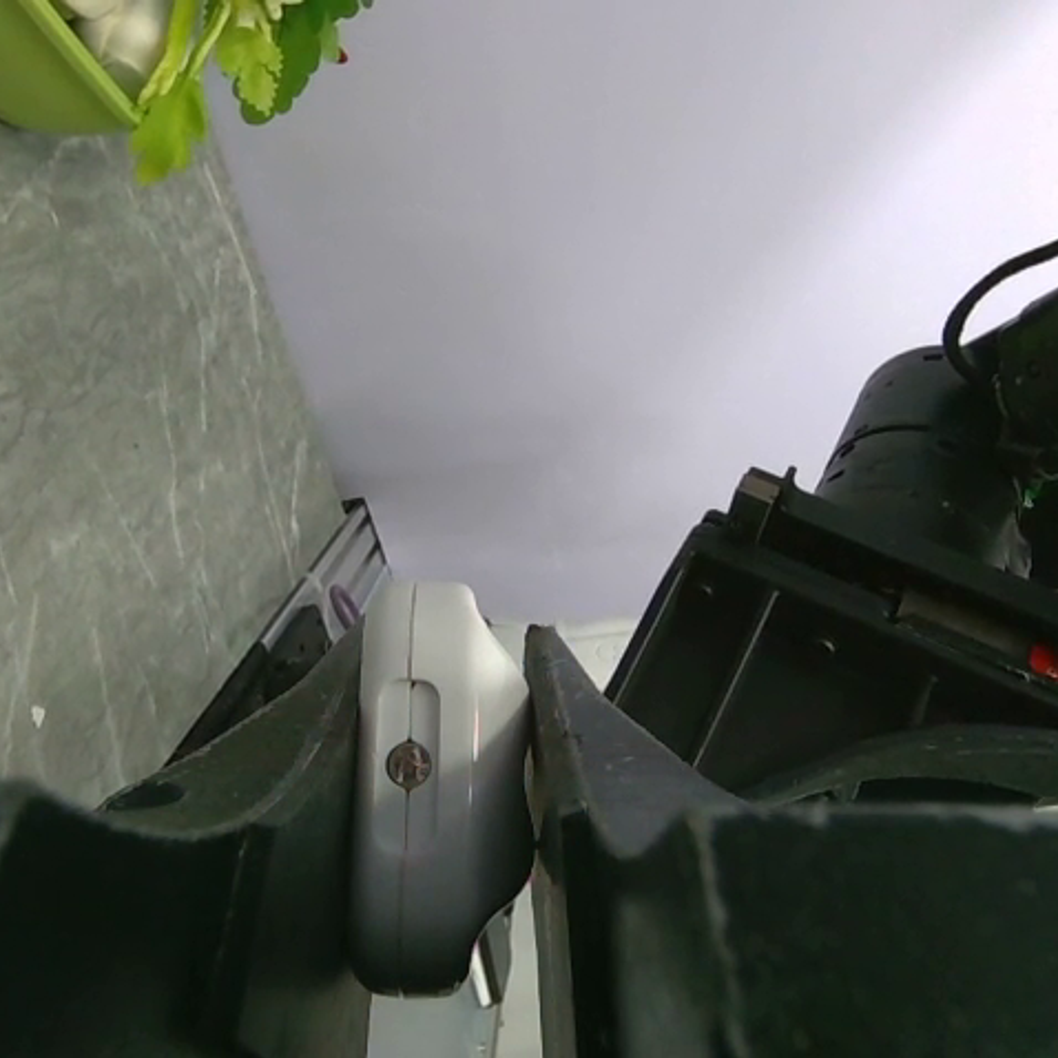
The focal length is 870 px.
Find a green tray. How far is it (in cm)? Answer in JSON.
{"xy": [9, 54], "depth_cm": 37.3}
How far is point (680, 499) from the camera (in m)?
0.805
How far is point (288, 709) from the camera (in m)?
0.101
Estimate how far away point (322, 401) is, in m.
0.792
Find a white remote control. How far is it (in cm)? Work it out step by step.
Pixel: (443, 835)
Edges: (436, 991), (455, 584)
Span in the image = sqrt((455 - 436)^2 + (991 - 584)^2) = 407 px
Physical span ≈ 4.6 cm
Distance from the camera = focal length * physical span / span in the image = 870 * 4.6 / 407 = 9.8 cm
